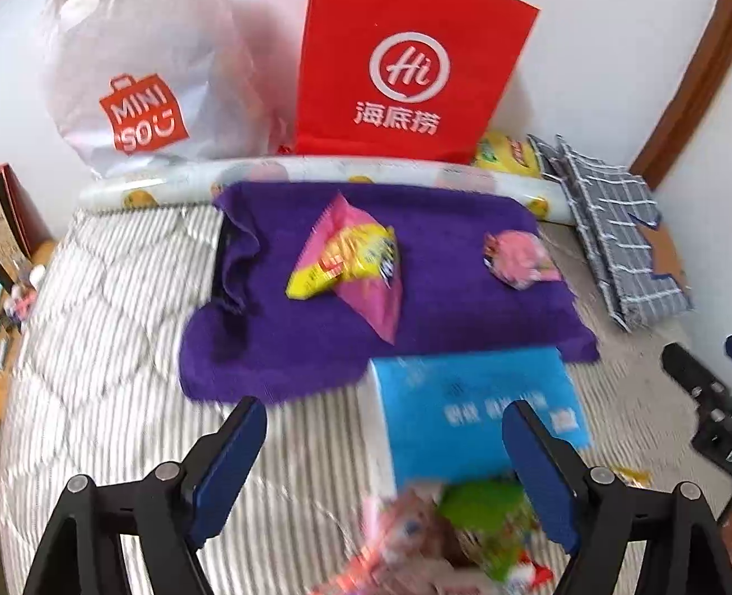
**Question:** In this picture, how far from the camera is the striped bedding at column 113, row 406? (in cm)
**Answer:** 21.0 centimeters.

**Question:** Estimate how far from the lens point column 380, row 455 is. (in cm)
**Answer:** Its depth is about 19.5 centimeters.

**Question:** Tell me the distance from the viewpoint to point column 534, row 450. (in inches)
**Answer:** About 3.2 inches.

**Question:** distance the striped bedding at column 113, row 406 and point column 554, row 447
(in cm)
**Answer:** ~28.9 centimeters

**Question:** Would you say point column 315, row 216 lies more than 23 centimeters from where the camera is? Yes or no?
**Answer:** Yes.

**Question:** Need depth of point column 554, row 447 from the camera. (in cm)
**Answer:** I'd say 7.6 centimeters.

